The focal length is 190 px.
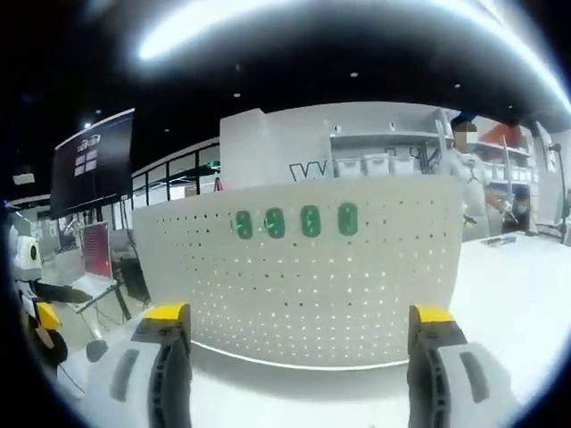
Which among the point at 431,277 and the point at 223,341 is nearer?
the point at 431,277

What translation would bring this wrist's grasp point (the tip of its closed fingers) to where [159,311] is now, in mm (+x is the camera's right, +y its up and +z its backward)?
(-73, 14, 67)

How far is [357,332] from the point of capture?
273mm

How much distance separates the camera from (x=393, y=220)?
0.240 m

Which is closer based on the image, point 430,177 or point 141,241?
point 430,177

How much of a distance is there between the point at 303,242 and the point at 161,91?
2.869m

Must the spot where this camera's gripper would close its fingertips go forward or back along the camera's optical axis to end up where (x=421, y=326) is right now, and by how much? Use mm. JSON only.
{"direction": "back", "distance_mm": 70}

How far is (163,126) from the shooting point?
2472mm

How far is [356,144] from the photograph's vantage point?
2.312 meters

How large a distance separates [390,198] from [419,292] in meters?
0.164

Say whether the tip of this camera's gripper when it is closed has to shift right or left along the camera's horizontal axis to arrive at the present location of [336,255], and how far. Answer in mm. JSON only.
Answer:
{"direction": "right", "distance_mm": 46}

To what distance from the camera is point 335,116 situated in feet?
8.338

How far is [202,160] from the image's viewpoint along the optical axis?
12.296 feet

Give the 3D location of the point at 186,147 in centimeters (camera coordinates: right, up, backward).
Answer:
(-256.8, 166.8, -362.0)

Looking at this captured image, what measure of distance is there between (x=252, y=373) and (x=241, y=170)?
2.848 meters

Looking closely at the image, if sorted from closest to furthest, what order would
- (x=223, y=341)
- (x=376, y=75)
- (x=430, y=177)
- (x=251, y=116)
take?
(x=430, y=177), (x=223, y=341), (x=376, y=75), (x=251, y=116)

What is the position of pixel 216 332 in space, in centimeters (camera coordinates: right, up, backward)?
(-18.0, -25.3, -34.1)

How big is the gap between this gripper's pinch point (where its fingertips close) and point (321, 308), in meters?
0.178

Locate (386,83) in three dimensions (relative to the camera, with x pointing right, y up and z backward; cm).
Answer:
(124.4, 188.4, -189.4)

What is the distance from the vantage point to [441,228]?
22.5 cm

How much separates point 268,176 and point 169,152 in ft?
9.681

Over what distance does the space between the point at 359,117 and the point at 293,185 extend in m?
2.828

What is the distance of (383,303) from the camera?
258 millimetres

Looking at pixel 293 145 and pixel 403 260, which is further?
pixel 293 145

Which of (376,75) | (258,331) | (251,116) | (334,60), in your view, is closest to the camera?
(258,331)

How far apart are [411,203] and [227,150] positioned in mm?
3090

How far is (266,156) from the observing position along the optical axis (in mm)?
2776
